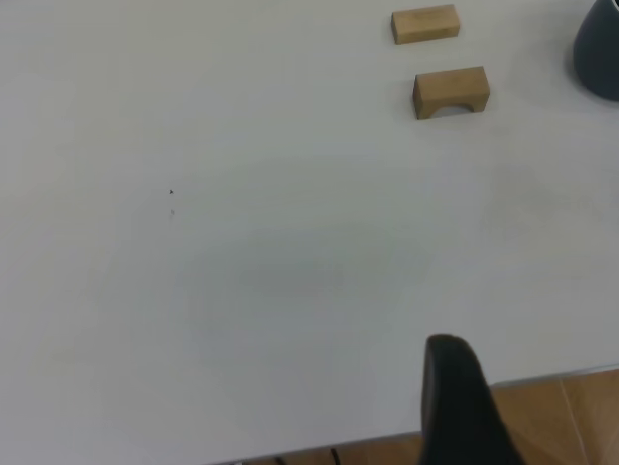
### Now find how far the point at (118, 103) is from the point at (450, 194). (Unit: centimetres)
32 cm

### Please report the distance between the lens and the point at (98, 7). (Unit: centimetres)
65 cm

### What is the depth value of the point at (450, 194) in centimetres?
53 cm

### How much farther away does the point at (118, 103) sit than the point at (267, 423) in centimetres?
13 cm

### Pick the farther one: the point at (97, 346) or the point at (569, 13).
The point at (569, 13)

